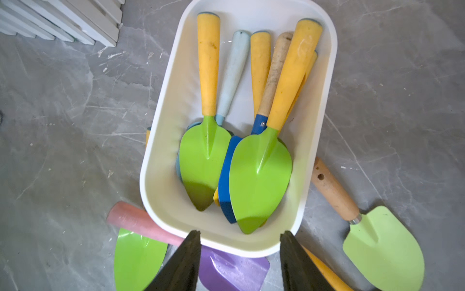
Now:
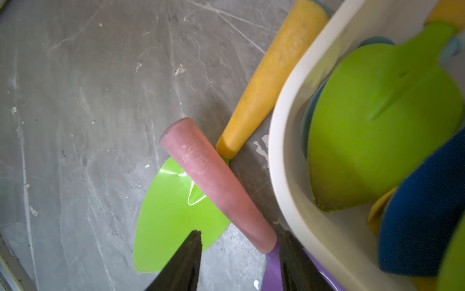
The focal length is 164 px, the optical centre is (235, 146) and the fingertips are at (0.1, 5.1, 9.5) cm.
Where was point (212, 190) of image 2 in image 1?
[143, 231]
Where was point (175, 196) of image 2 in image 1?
[133, 247]
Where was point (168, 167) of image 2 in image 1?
[122, 232]
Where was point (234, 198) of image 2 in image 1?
[157, 229]
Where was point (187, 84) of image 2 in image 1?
[117, 179]
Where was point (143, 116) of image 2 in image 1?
[97, 210]
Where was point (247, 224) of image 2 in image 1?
[170, 238]
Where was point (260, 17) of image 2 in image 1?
[143, 128]
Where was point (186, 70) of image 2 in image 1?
[114, 172]
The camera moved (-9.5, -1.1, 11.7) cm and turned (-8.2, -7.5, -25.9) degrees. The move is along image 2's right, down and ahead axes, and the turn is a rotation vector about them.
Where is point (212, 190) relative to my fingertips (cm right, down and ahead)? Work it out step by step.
Match in image 1: (143, 231)
Lens distortion: small
With the camera's turn undone = (143, 231) rotated by (8.2, 7.5, 25.9) degrees = (153, 161)
Parallax in x = 153 - 212 = -59 px
Pixels from centre = 153 - 235 = -82 px
Depth = (focal length · move right - pixels from centre · move ahead) / parallax = (164 · (-9.5) - (-82) · 11.7) / (-59) = (-1558 - (-959.4)) / (-59) = -598.6 / (-59) = 10.1 cm
Right of the camera = (x - centre x) · depth / focal length = (212 - 235) · 10.1 / 164 = -1.4 cm
Down from the camera = (y - centre y) · depth / focal length = (190 - 146) · 10.1 / 164 = 2.7 cm
Offset = (right, down, depth) - fingertips = (-1.4, 2.7, 10.1) - (0.1, 5.1, 9.5) = (-1.5, -2.4, 0.6) cm
Is that point where the fingertips would close? no
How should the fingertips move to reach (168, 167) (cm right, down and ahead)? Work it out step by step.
Match in image 1: (122, 232)
Lens distortion: small, but non-square pixels can throw off triangulation
Depth ≈ 14.6 cm
Right of the camera = (x - centre x) · depth / focal length = (168 - 235) · 14.6 / 164 = -6.0 cm
Down from the camera = (y - centre y) · depth / focal length = (167 - 146) · 14.6 / 164 = 1.9 cm
Offset = (right, down, depth) - fingertips = (-6.0, 1.9, 14.6) - (0.1, 5.1, 9.5) = (-6.1, -3.2, 5.1) cm
Is that point where the fingertips would close? no
